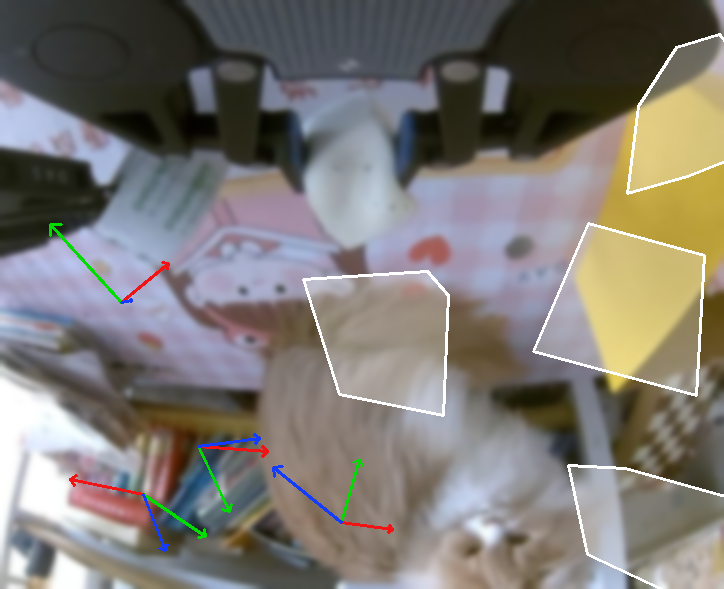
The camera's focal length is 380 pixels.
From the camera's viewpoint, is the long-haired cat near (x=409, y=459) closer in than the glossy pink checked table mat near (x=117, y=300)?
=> yes
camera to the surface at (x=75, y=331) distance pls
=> roughly 16.2 in
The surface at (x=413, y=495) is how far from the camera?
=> roughly 11.0 in
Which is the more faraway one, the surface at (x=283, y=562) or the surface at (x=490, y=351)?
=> the surface at (x=283, y=562)
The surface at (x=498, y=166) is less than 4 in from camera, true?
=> no
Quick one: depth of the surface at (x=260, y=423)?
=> roughly 14.6 in
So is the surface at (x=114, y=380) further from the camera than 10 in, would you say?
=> yes
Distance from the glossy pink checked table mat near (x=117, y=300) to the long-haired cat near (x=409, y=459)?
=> roughly 13.6 in
